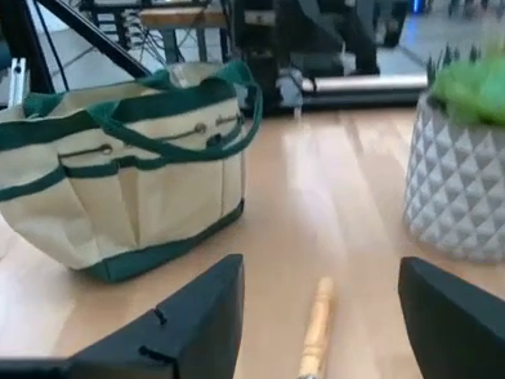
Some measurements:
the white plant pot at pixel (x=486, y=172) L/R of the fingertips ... Right.
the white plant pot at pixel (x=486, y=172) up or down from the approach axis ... Down.
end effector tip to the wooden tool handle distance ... 19.9cm.
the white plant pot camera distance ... 32.7cm.
